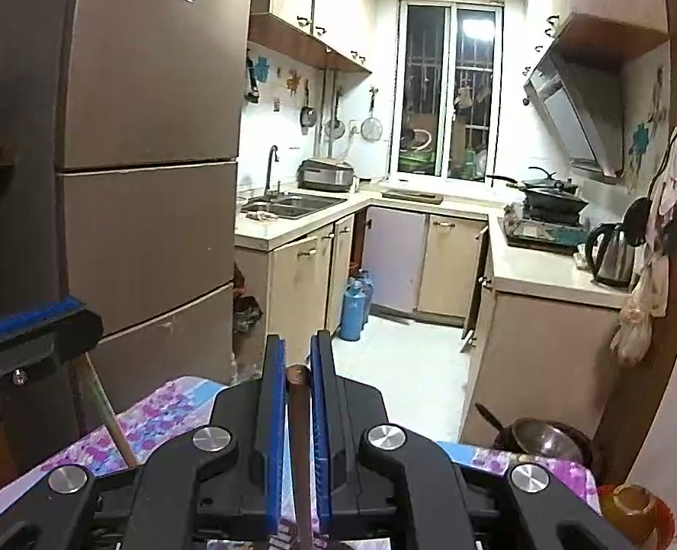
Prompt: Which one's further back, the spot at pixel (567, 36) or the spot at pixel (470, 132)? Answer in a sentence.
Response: That would be the spot at pixel (470, 132).

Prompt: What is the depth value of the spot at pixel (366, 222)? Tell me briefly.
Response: Roughly 3.04 metres from the viewpoint.

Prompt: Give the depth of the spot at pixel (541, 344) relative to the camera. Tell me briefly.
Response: 1.47 metres, roughly.

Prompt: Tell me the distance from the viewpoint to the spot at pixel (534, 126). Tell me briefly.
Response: About 2.96 metres.

